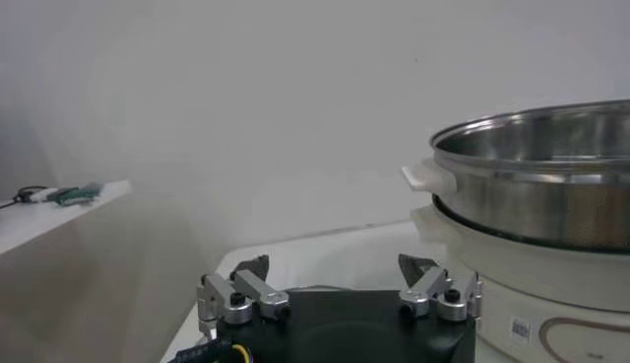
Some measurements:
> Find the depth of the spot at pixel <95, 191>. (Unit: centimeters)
49.4 cm
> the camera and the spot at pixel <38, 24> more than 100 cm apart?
no
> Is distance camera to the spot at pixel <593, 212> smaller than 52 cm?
yes
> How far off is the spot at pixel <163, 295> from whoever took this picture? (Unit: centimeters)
75.5 cm
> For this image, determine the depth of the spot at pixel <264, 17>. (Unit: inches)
22.9 in
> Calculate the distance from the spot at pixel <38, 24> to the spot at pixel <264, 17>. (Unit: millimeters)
406 mm
